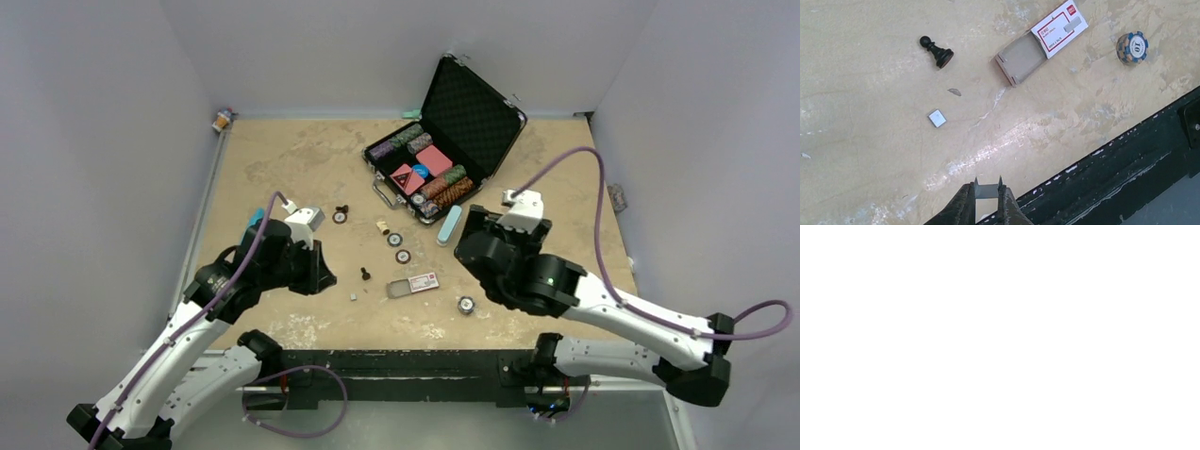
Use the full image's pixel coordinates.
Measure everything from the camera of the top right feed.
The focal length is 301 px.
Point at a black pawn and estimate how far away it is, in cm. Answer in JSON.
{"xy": [937, 51], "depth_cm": 28.6}
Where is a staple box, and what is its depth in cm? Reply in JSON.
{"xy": [1042, 40], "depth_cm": 33.0}
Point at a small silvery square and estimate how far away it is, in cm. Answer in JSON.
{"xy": [937, 118], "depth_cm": 30.0}
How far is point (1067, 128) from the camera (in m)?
0.371
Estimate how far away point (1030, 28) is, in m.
0.335
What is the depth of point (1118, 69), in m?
0.394
